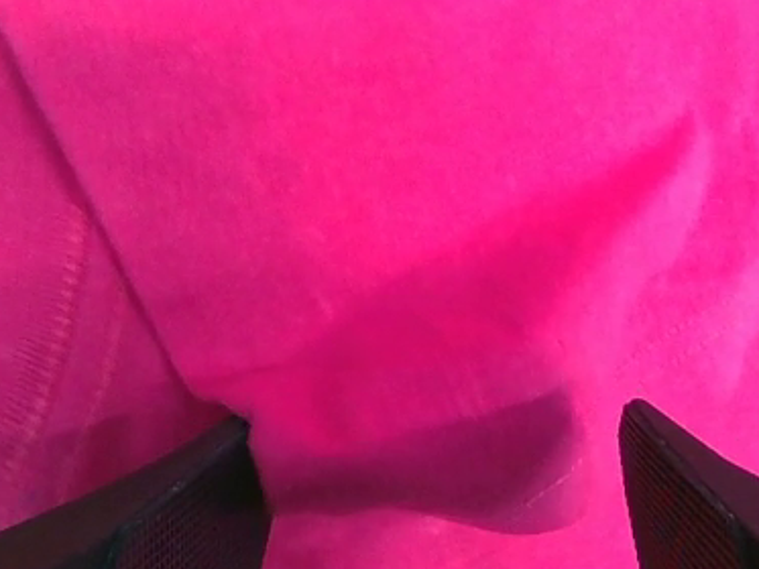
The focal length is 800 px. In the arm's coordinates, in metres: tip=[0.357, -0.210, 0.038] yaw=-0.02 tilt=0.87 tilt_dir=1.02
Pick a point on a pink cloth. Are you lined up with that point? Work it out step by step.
Pink cloth: pixel (414, 147)
Where the gripper would land if lowered vertically: (407, 388)
Error right in the image ≈ 0.006 m
Error up in the image ≈ 0.049 m
Image right, in the arm's axes = (cos(yaw), sin(yaw)) = (cos(-0.02), sin(-0.02)) = (1.000, -0.020)
Image up, in the arm's axes = (-sin(yaw), cos(yaw)) = (0.020, 1.000)
Move = error right × image right + error up × image up = 0.006 × (1.000, -0.020) + 0.049 × (0.020, 1.000) = (0.007, 0.049) m
New position = tip + move = (0.357, -0.210) + (0.007, 0.049) = (0.364, -0.161) m
Distance to move = √(0.007² + 0.049²) = 0.049 m
Lined up (within 0.02 m)? 0.049 ≥ 0.02, so no
